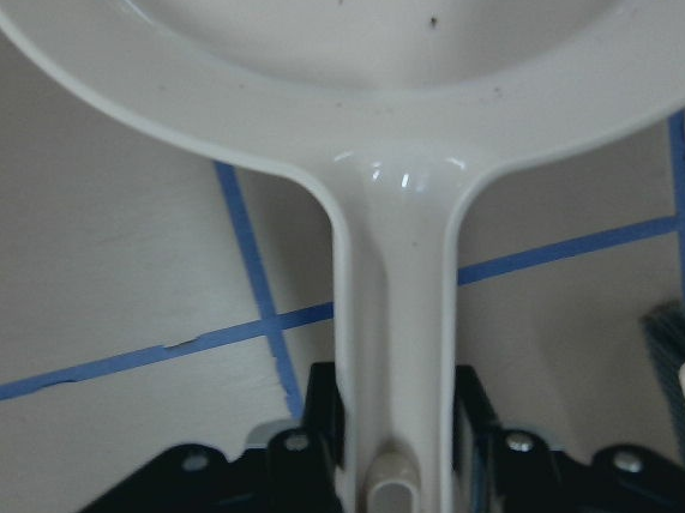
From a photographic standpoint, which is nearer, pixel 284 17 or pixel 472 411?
pixel 472 411

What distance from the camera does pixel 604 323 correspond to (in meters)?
0.318

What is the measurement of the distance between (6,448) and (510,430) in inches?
12.89

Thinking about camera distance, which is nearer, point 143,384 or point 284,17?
point 284,17

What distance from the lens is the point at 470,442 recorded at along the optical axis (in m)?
0.118

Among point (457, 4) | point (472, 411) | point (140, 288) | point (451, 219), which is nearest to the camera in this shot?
point (472, 411)

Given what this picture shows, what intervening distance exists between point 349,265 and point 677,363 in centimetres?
26.1

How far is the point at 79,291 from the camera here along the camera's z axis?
1.004 ft

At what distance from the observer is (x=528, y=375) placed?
324 millimetres

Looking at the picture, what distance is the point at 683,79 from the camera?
0.464 ft

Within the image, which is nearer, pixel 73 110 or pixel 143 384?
pixel 73 110

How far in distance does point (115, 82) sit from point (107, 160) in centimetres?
16.2

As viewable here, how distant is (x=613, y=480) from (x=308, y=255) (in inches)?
8.80

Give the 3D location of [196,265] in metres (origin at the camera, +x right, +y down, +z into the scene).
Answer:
(-0.080, 0.005, 0.305)

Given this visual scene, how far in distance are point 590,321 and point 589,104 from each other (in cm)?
19.9

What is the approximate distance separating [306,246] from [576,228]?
0.150 meters

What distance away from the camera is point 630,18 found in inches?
6.36

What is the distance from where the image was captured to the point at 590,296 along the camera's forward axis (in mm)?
314

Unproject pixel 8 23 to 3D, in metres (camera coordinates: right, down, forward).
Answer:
(-0.079, -0.055, 0.131)

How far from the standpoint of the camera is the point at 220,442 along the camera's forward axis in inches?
12.98

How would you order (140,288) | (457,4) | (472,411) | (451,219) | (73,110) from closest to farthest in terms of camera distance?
(472,411) → (451,219) → (457,4) → (73,110) → (140,288)

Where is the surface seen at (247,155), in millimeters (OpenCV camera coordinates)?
(-25, -26, 145)

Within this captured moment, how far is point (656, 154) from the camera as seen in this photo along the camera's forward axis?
297 millimetres
